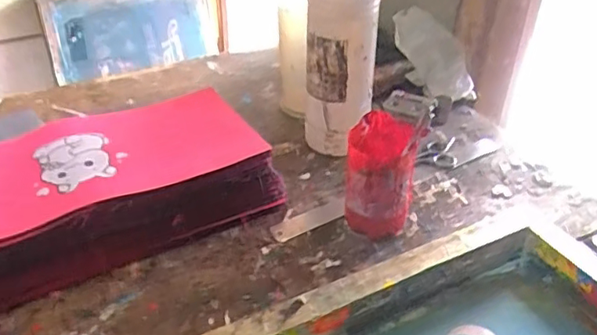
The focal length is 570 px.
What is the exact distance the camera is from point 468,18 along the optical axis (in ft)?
2.452

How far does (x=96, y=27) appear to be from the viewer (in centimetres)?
130.6

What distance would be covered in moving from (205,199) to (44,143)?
18.4 cm

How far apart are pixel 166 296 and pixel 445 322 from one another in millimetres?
256

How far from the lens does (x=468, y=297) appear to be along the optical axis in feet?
1.739

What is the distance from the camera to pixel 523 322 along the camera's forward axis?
20.01 inches

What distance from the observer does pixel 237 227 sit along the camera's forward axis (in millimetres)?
609

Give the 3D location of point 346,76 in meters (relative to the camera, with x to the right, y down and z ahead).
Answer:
(0.053, -0.101, 0.634)

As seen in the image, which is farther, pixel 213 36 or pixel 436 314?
pixel 213 36

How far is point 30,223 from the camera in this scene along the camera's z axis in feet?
1.700

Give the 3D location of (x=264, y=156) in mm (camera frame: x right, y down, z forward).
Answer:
(-35, -11, 590)

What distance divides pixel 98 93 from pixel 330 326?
0.542m

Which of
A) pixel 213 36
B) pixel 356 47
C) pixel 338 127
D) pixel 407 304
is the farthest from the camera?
pixel 213 36

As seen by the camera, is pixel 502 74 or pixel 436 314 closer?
pixel 436 314

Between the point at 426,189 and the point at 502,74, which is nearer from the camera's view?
the point at 426,189

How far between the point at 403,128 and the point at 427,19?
0.990ft

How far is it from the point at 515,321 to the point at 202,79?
1.887 ft

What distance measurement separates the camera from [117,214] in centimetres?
53.6

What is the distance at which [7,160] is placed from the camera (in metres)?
0.573

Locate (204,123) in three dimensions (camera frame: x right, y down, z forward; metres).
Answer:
(-0.104, -0.049, 0.628)

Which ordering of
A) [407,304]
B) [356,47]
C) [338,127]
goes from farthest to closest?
[338,127] → [356,47] → [407,304]

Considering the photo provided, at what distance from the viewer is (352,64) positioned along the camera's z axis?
625 millimetres

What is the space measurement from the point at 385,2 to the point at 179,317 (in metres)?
0.552
